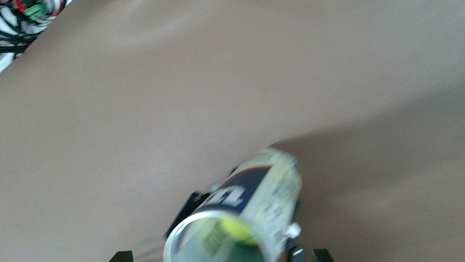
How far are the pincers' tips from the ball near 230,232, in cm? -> ~10.7 centimeters
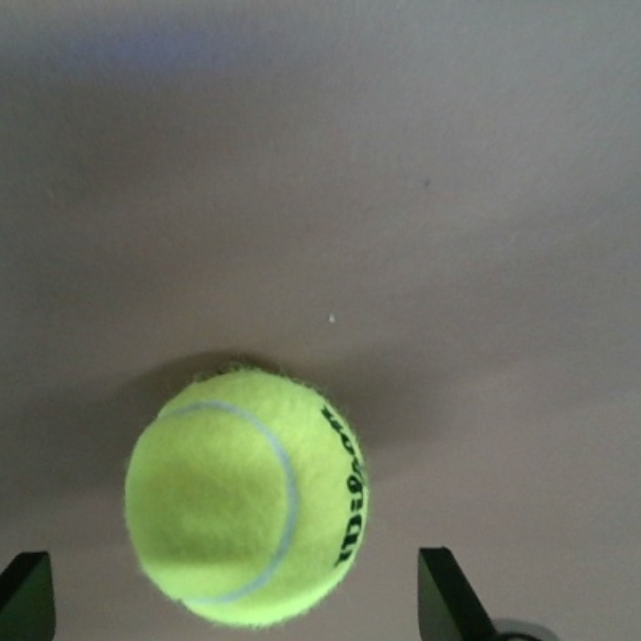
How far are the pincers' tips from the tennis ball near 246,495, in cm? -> ~2.4 centimeters
